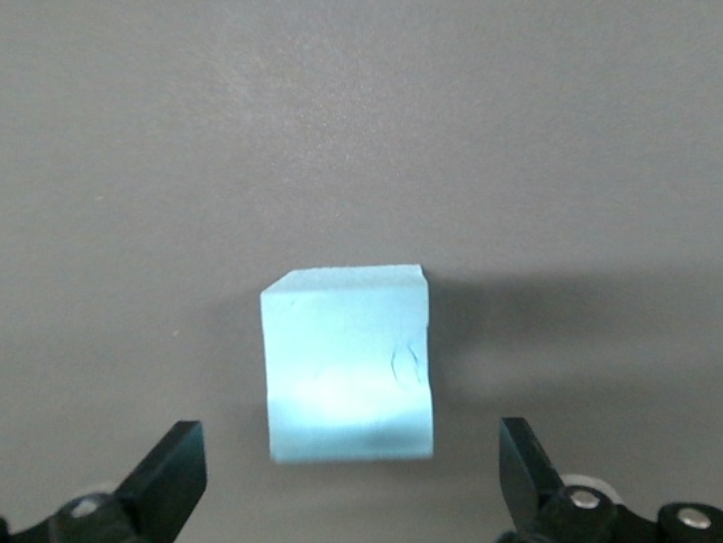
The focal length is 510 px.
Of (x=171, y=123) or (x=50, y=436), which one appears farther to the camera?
(x=50, y=436)

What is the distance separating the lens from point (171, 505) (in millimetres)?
133

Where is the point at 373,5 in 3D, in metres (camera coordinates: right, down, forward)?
(0.005, -0.115, 0.216)

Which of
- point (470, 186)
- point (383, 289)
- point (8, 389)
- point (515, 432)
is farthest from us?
point (8, 389)

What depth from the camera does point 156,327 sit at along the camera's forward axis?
0.242 metres

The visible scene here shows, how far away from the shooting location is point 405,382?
169mm

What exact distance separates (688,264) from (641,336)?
0.038 m

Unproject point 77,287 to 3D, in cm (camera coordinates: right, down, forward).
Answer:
(-13.2, 0.7, 24.2)

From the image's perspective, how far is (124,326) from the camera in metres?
0.243

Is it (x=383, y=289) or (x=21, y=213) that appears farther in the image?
(x=21, y=213)

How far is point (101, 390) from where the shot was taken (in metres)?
0.248

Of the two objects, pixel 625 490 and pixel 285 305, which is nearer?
pixel 285 305

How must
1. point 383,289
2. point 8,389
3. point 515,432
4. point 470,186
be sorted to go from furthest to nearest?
point 8,389 → point 470,186 → point 383,289 → point 515,432

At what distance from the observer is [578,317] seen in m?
0.226

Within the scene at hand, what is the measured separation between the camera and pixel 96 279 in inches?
9.50

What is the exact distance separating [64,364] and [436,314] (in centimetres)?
17.8

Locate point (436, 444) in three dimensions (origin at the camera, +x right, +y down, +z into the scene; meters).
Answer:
(0.035, 0.081, 0.238)

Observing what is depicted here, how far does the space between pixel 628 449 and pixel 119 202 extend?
0.860 ft

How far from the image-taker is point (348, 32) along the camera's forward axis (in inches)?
8.59

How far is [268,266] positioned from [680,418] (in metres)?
0.203

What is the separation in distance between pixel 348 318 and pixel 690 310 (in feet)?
0.531

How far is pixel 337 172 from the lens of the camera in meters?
0.226

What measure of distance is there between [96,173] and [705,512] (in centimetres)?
25.1
